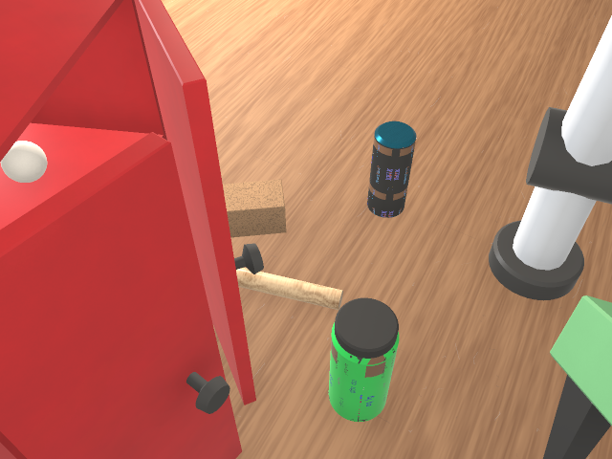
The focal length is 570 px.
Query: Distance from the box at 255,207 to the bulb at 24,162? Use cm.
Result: 34.6 centimeters
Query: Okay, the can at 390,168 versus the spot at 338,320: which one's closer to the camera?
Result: the spot at 338,320
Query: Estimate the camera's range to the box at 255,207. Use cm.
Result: 75.1 centimeters
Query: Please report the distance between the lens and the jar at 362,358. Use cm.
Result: 51.0 centimeters
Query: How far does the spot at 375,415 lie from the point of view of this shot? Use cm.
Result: 60.2 centimeters
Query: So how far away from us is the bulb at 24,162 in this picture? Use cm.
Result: 44.0 centimeters
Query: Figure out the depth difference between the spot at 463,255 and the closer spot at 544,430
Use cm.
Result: 16.0 centimeters
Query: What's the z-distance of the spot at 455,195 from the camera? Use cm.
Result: 83.8 centimeters
